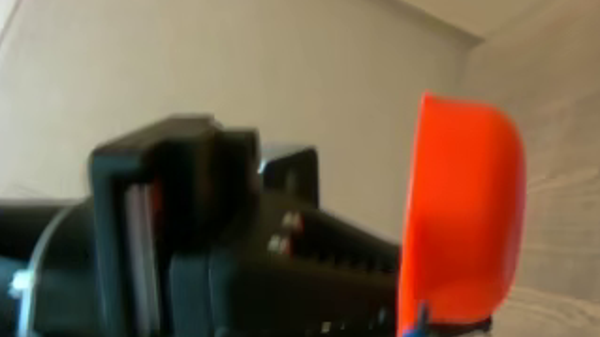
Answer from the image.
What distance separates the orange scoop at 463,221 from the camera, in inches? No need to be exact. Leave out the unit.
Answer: 5
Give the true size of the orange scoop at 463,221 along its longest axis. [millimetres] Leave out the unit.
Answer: 54
